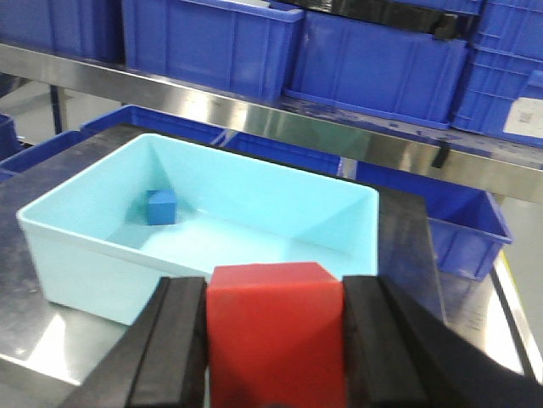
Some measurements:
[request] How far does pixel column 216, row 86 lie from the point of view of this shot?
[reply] Around 83.3 cm
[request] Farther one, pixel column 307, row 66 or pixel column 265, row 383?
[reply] Pixel column 307, row 66
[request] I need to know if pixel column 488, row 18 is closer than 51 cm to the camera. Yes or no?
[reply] No
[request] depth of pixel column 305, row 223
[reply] Around 56.7 cm
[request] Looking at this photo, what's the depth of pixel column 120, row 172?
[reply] Around 51.8 cm
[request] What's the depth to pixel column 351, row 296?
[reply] Around 9.9 cm
